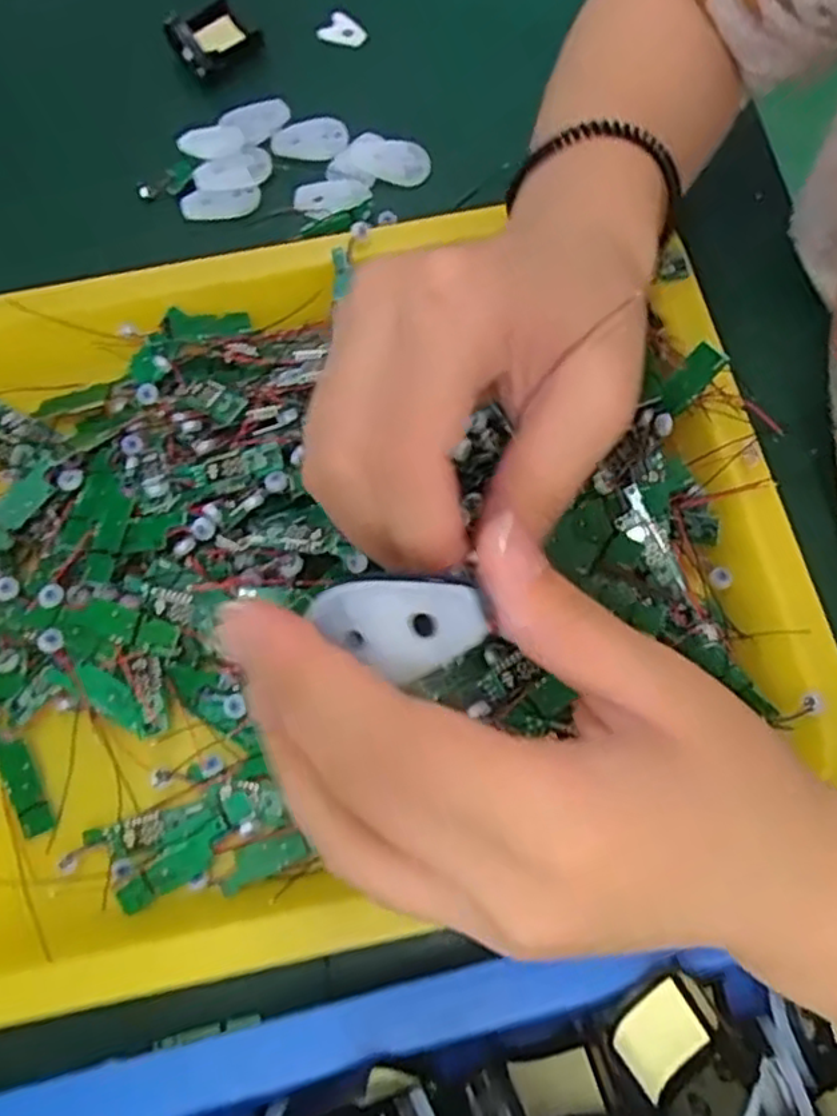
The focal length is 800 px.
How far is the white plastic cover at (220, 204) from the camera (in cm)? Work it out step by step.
Edges: (179, 206), (261, 201)
True span: about 3.8 cm
Apparent span = sqrt((261 - 179)^2 + (206 - 201)^2) = 82 px
Depth = focal length * true span / apparent span = 800 * 3.8 / 82 = 37.1 cm
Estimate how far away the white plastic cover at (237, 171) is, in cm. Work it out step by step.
Edges: (193, 181), (272, 163)
True span: about 3.8 cm
Apparent span = sqrt((272 - 193)^2 + (181 - 163)^2) = 81 px
Depth = focal length * true span / apparent span = 800 * 3.8 / 81 = 37.5 cm
